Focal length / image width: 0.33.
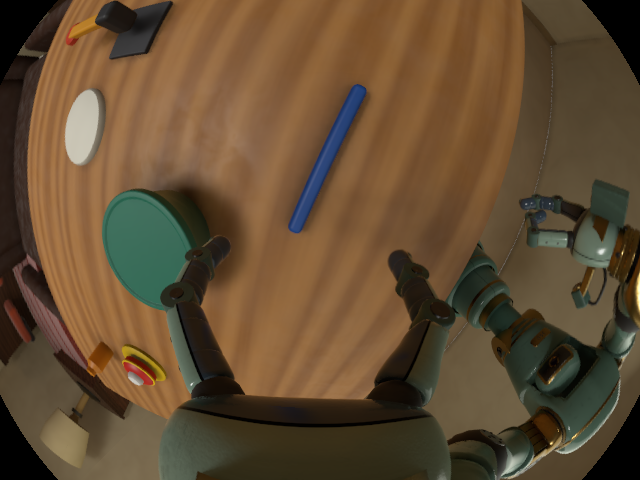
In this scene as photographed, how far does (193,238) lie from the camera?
141 mm

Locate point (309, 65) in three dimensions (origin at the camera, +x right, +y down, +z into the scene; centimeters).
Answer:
(-0.9, -14.7, 13.8)

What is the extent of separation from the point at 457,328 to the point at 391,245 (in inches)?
75.85

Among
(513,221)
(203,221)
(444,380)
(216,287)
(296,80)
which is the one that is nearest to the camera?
(296,80)

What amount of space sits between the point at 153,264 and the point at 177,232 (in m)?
0.045

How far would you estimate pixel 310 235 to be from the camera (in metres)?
0.198

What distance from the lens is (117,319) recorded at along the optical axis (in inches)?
9.16

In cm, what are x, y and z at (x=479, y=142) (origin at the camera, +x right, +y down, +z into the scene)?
(17.1, -10.5, 16.8)

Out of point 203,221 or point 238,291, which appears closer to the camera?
point 203,221

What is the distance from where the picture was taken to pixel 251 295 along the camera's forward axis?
0.220 meters

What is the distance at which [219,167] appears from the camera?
0.167 m

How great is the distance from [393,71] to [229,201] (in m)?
0.191

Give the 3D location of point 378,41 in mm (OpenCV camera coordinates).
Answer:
(53, -179, 129)

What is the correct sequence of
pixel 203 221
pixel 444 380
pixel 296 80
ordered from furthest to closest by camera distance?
pixel 444 380 > pixel 203 221 > pixel 296 80

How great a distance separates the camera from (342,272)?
0.215 metres

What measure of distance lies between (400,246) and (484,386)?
1.880 m

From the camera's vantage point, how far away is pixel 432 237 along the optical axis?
20.7 centimetres

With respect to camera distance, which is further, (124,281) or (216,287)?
(216,287)

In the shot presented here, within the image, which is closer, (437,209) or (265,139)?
(265,139)

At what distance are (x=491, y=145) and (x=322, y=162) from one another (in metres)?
0.196

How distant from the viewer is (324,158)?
0.523 ft

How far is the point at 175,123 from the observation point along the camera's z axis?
5.74 inches

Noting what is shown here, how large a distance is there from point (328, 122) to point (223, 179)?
4.07 inches
